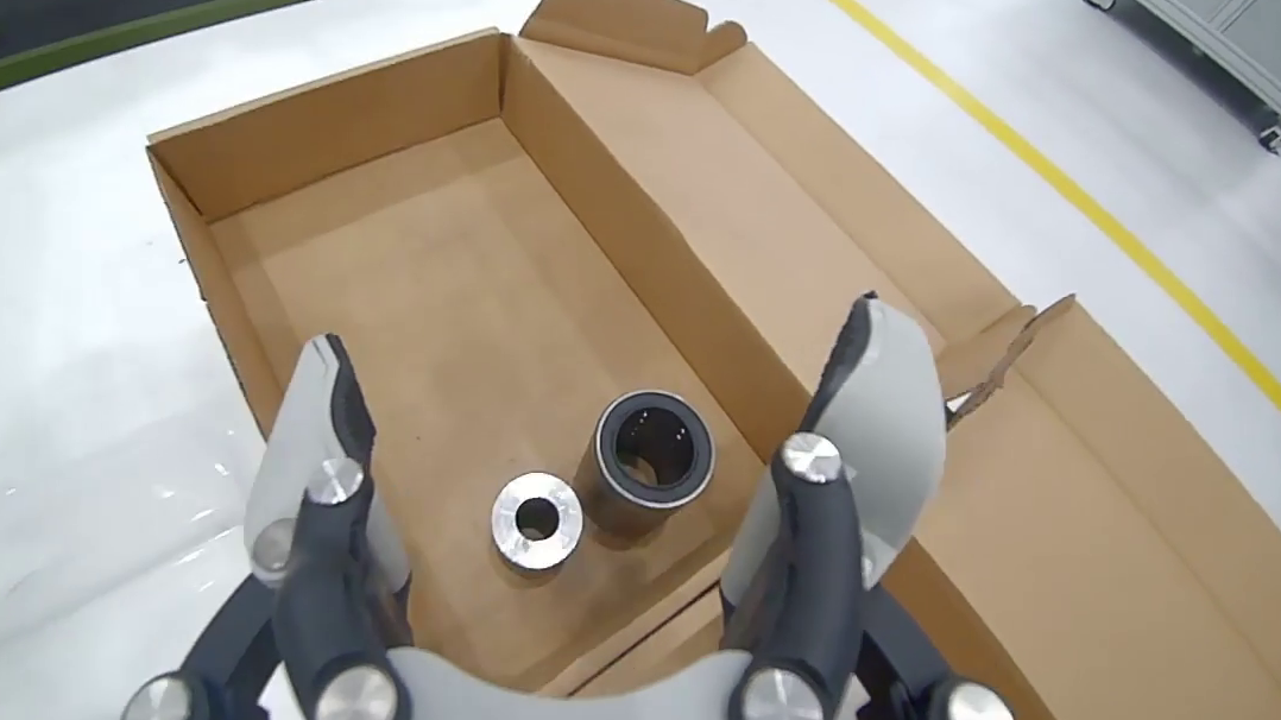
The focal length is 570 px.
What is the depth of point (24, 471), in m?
0.267
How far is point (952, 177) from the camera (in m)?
1.443
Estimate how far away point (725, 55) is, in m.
0.497
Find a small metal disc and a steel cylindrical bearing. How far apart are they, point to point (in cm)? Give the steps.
Small metal disc: at (537, 512), depth: about 24.6 cm
Steel cylindrical bearing: at (648, 460), depth: about 27.3 cm
Offset in the image plane: about 5.3 cm
Depth offset = 27.3 - 24.6 = 2.7 cm
Total distance = sqrt(offset in the image plane^2 + depth offset^2) = sqrt(5.3^2 + 2.7^2) = 5.9 cm
